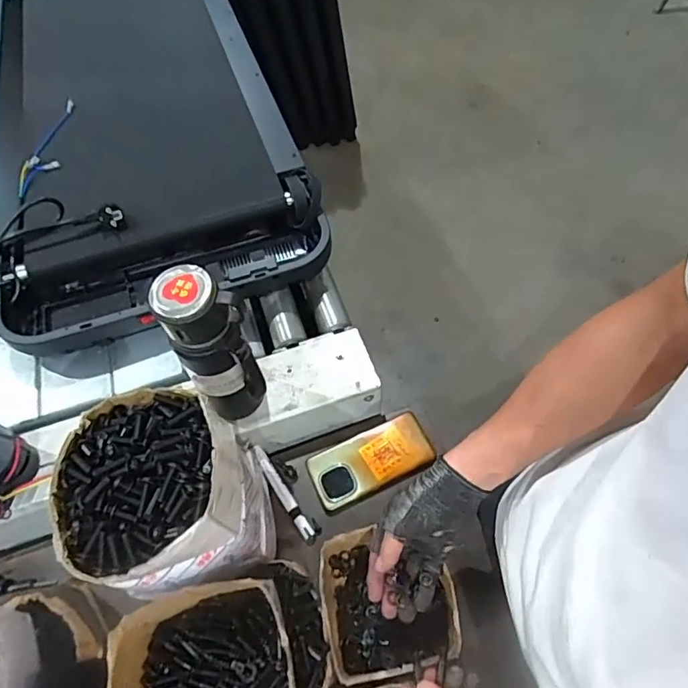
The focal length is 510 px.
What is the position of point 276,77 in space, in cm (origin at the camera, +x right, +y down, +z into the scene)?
(-23.1, -92.0, 172.3)

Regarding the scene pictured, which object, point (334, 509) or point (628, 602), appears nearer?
point (628, 602)

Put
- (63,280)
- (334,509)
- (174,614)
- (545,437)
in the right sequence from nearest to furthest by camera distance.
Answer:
(545,437) → (174,614) → (334,509) → (63,280)

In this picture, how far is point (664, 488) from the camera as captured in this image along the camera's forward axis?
304mm

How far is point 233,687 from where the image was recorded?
1.595 feet

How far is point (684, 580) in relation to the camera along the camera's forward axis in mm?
285

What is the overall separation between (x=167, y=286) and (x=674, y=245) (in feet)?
6.060

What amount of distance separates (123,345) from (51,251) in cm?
17.0

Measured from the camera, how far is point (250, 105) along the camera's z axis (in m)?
0.875

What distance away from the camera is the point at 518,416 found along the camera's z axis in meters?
0.474

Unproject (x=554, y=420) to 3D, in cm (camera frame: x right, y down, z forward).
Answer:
(19.3, 7.0, 46.1)

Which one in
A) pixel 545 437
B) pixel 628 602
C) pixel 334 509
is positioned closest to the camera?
pixel 628 602

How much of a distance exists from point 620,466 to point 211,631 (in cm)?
40.9

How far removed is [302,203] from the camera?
2.533ft

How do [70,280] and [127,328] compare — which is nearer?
[127,328]

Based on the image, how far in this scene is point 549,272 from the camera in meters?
1.723

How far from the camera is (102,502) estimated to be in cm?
43.7

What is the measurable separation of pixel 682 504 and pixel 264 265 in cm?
56.2

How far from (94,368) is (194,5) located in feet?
2.787

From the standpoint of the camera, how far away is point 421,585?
0.530 metres

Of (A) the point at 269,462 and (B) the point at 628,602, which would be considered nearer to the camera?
(B) the point at 628,602

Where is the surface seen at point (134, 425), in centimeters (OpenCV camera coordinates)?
(-19.2, 7.4, 46.9)

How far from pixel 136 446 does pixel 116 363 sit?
0.305m
